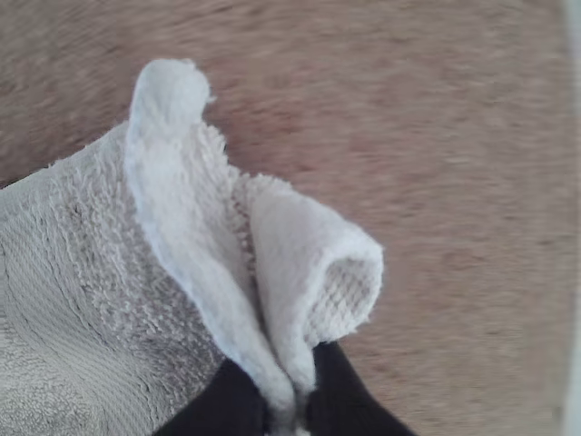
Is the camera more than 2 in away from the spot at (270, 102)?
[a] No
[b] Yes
[b]

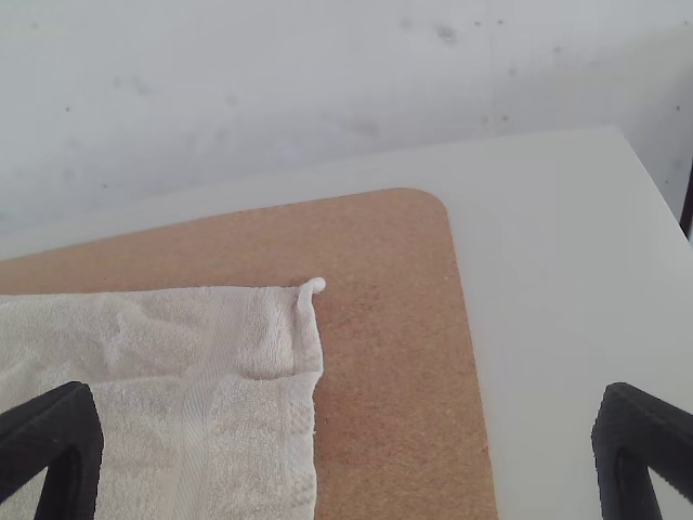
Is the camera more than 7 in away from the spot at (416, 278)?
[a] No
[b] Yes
[b]

